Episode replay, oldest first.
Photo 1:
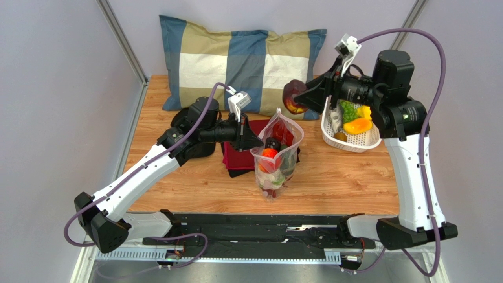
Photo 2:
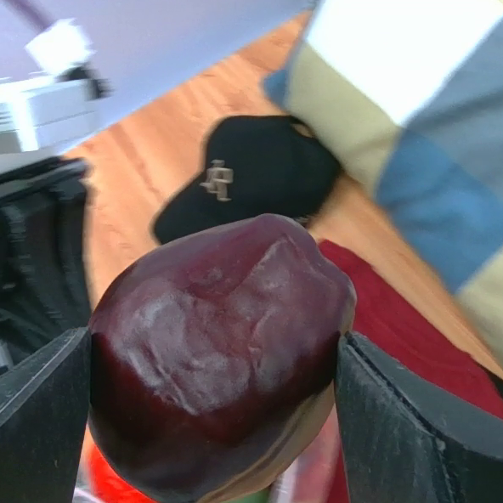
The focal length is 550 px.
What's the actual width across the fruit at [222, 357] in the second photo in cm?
7.8
